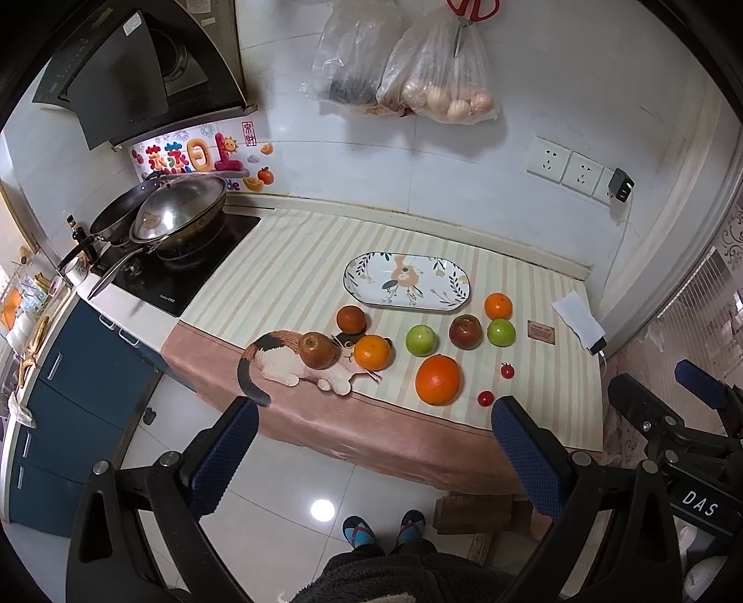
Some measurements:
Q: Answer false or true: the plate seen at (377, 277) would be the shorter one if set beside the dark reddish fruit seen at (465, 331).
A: false
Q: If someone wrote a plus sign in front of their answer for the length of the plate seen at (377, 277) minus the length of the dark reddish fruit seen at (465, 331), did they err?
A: no
